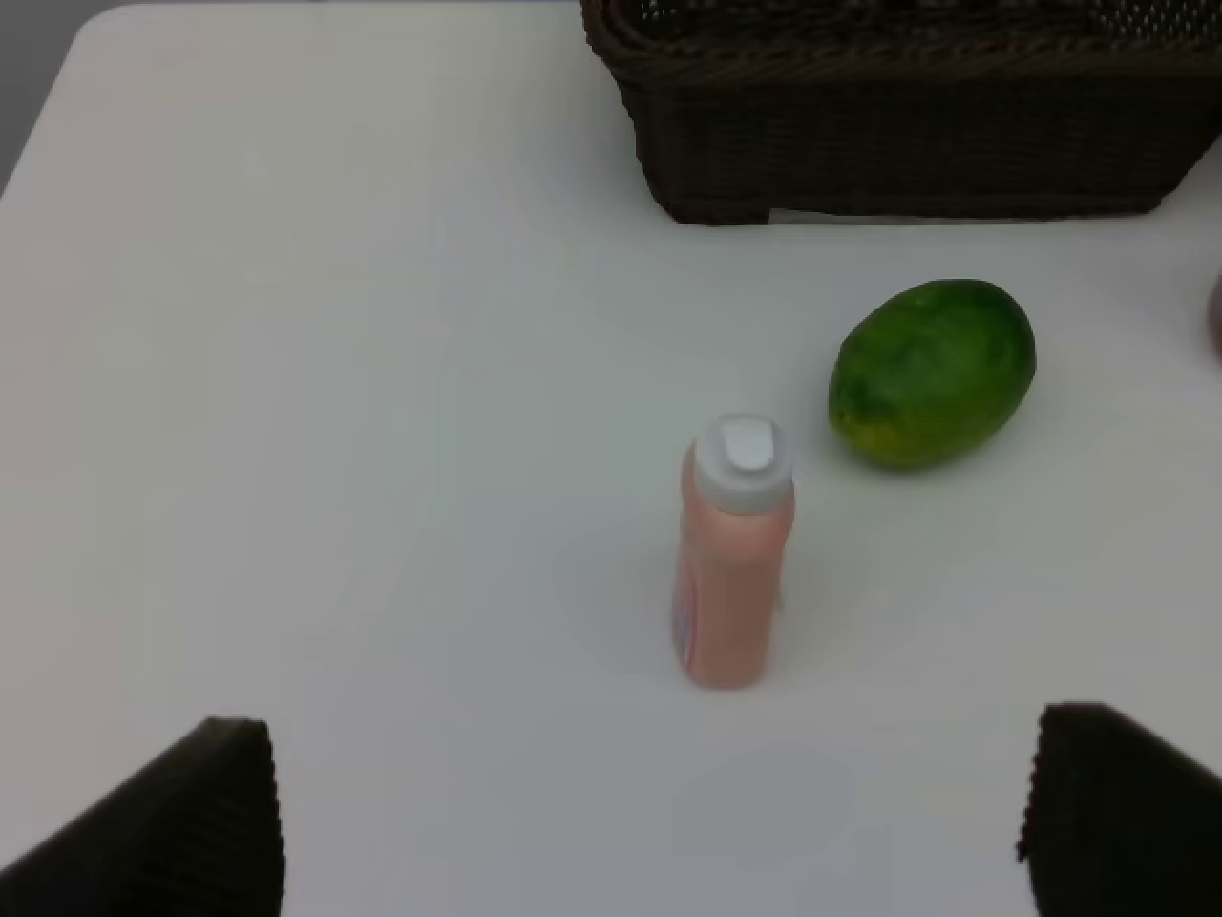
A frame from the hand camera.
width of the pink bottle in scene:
3.2 cm
